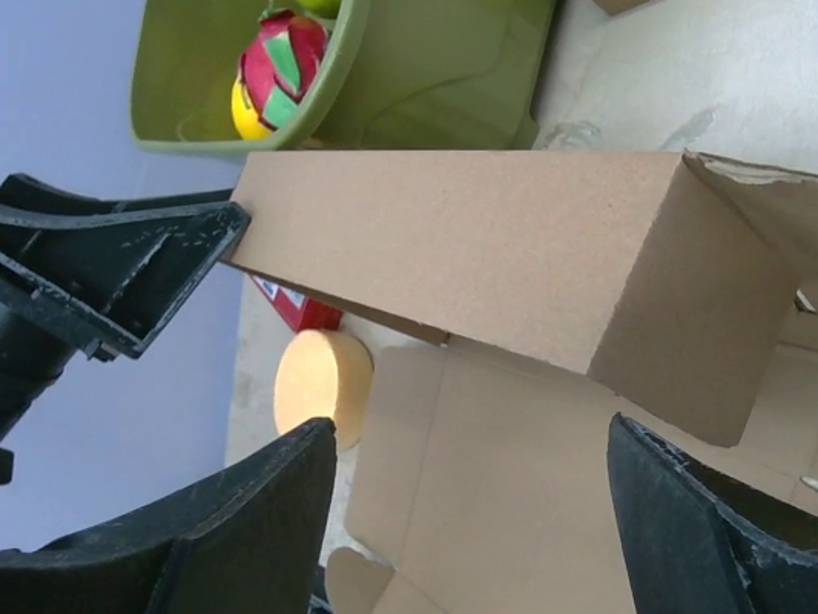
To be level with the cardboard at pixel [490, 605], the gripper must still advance five centimetres.
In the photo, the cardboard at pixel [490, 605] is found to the right of the gripper.
